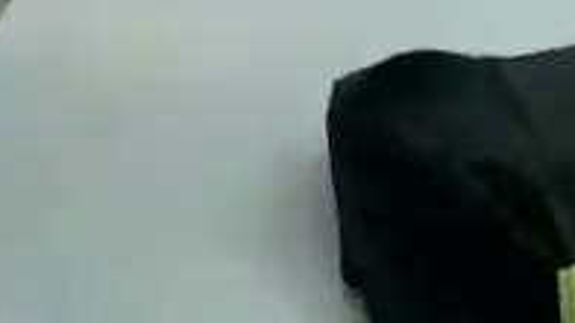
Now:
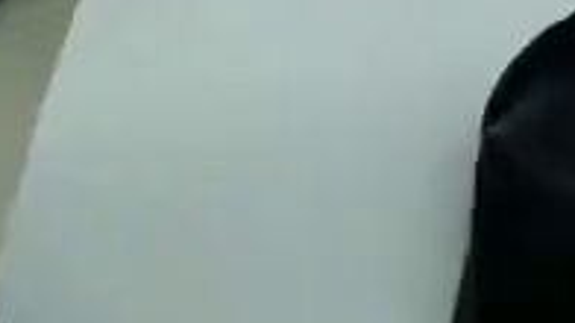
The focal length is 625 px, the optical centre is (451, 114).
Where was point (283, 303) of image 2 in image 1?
[136, 188]
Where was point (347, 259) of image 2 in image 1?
[187, 167]
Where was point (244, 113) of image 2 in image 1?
[143, 63]
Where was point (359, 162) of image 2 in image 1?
[212, 109]
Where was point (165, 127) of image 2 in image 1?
[85, 63]
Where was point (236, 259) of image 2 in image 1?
[111, 155]
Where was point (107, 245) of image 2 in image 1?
[23, 132]
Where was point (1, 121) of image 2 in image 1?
out of view
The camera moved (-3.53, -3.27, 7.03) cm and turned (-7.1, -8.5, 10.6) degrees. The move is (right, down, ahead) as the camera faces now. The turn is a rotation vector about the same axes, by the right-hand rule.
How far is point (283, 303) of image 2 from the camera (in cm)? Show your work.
In image 1: (136, 188)
Lens distortion: too large to triangulate
Depth ≈ 15.9 cm
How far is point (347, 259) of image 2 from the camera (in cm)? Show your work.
In image 1: (187, 167)
Lens distortion: too large to triangulate
Depth ≈ 16.6 cm
